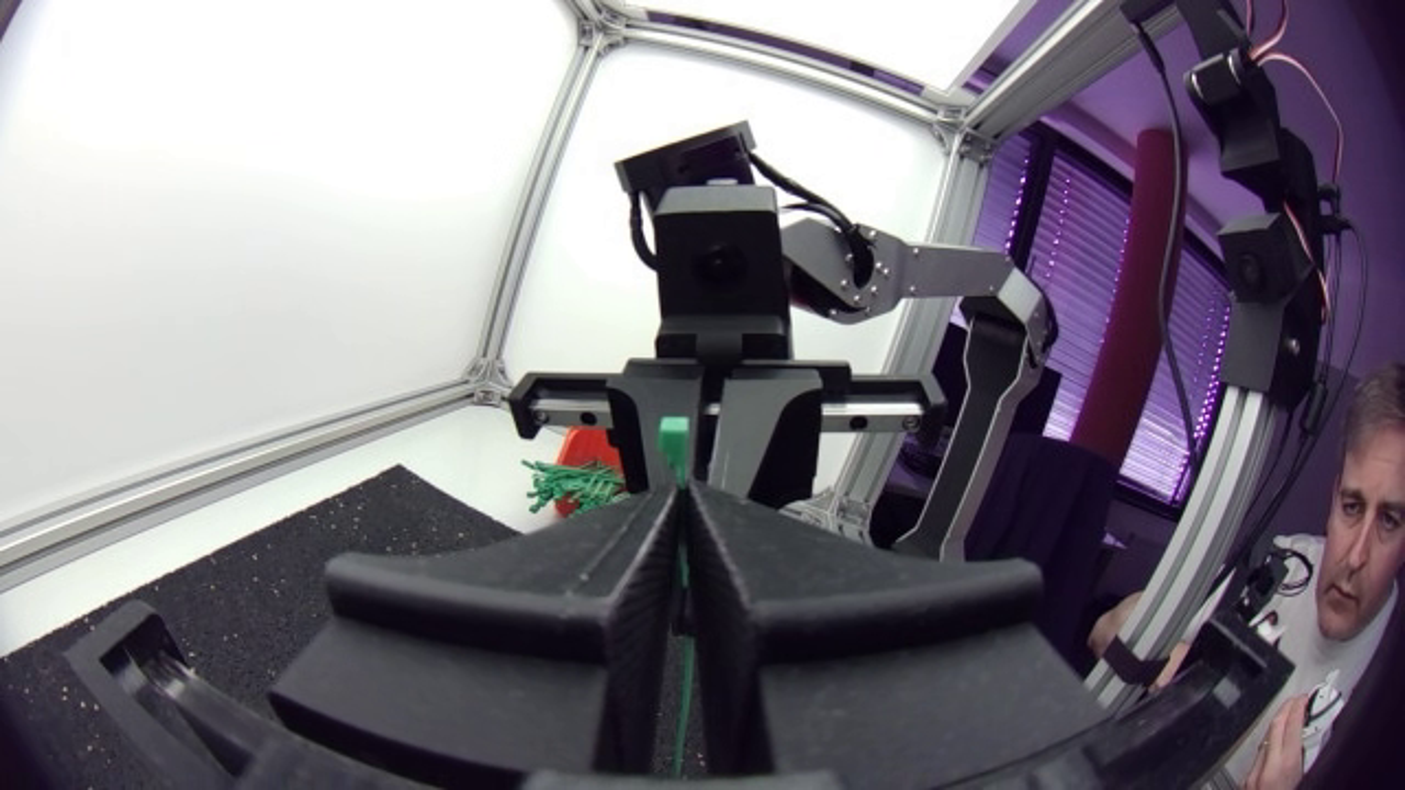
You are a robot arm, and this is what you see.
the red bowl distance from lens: 0.648 meters
